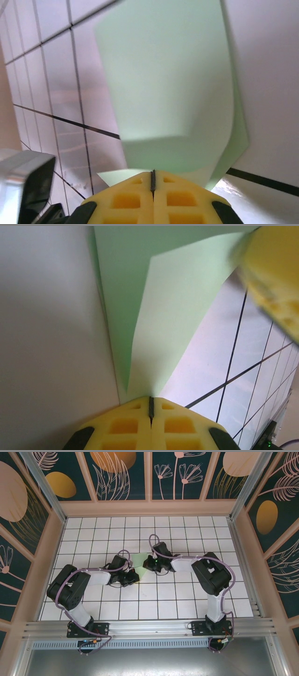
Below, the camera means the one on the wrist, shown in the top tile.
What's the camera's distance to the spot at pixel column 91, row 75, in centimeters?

16.7 centimeters

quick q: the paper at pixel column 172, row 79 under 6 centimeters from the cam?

nope

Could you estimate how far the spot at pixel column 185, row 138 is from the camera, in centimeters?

10.5 centimeters

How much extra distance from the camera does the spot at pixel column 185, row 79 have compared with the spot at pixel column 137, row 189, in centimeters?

2.6 centimeters

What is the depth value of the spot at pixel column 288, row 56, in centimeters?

6.6 centimeters

